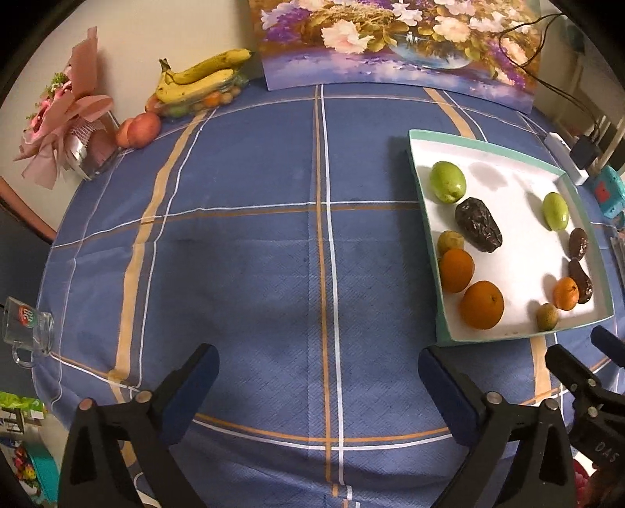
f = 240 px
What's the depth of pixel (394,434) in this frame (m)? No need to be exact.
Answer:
It's about 0.15 m away.
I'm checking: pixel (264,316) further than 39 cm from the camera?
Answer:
Nope.
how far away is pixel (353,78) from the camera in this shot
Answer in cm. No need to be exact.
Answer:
I'd say 32 cm.
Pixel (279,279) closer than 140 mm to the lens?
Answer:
Nope.
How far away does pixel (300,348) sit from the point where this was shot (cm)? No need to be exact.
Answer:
I'd estimate 18 cm.
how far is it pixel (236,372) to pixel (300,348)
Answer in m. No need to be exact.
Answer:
Estimated: 0.06 m.
